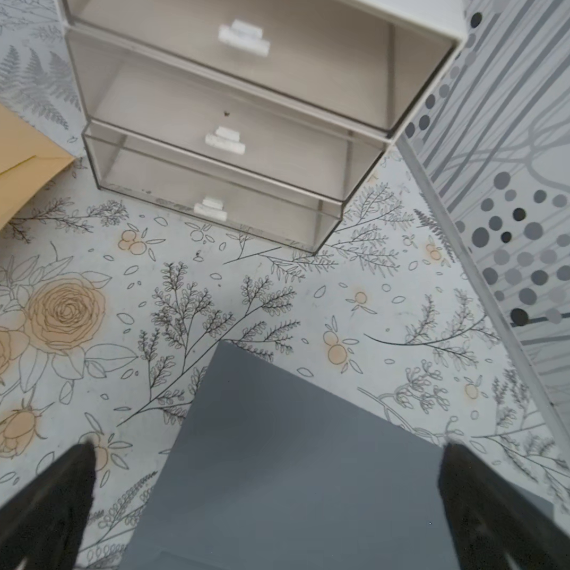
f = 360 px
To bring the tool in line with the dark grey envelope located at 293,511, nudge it right.
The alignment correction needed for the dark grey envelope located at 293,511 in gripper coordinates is 0.5 in right and 3.7 in down.
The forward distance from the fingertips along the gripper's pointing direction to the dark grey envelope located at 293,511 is 1.8 in.
